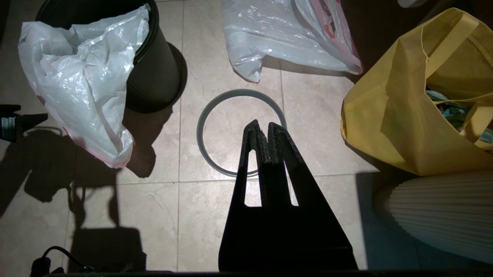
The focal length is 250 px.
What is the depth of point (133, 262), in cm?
62.4
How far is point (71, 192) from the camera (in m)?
0.670
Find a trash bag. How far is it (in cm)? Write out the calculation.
Pixel: (295, 31)
Endpoints: (226, 42), (349, 32)
Apparent span = sqrt((349 - 226)^2 + (42 - 32)^2) = 123 px
True span: about 34.1 cm
Distance = focal length * true span / apparent span = 250 * 34.1 / 123 = 69.3 cm
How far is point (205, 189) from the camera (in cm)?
65.9
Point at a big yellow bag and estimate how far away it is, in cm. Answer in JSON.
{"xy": [396, 127], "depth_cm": 52.7}
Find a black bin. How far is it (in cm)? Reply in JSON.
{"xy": [155, 81], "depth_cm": 57.9}
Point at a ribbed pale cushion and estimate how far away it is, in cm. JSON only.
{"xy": [440, 205], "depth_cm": 39.9}
